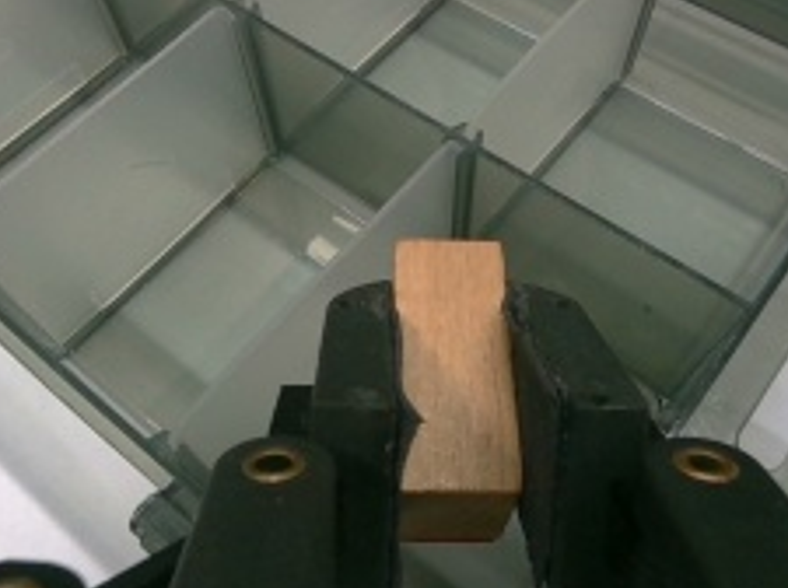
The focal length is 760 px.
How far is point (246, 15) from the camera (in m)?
0.130
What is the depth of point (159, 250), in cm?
15.2
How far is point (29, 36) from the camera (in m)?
0.157
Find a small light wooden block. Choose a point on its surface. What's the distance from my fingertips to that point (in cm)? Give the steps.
Where the fingertips would meet: pixel (444, 344), depth ≈ 11.2 cm
Small light wooden block: pixel (460, 481), depth ≈ 7.8 cm
Ahead = object depth − fingertip depth = 7.8 − 11.2 = -3.4 cm
Right of the fingertips ≈ -0.1 cm
Down from the fingertips ≈ 1.2 cm
Distance = √(ahead² + right² + down²) = √((-3.4)² + (-0.1)² + 1.2²) = 3.6 cm
